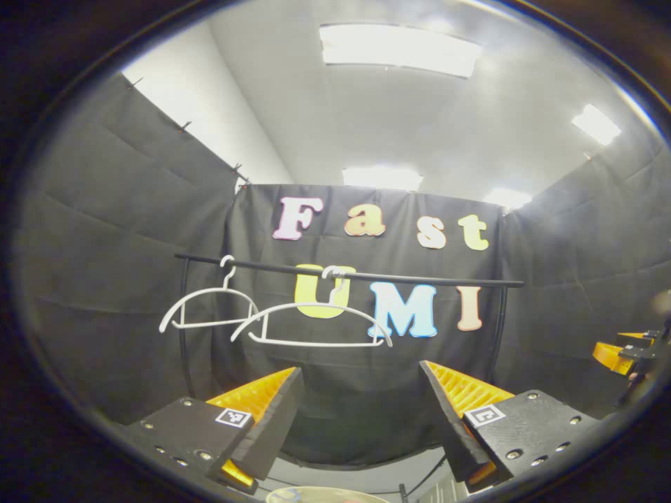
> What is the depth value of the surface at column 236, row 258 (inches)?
49.2 in
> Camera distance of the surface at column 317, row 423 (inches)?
31.3 in
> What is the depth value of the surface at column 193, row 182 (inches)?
43.4 in
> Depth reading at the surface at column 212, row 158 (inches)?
49.1 in
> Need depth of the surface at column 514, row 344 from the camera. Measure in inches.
28.4 in
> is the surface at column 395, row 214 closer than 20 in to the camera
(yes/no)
no
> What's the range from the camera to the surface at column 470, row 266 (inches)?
39.7 in
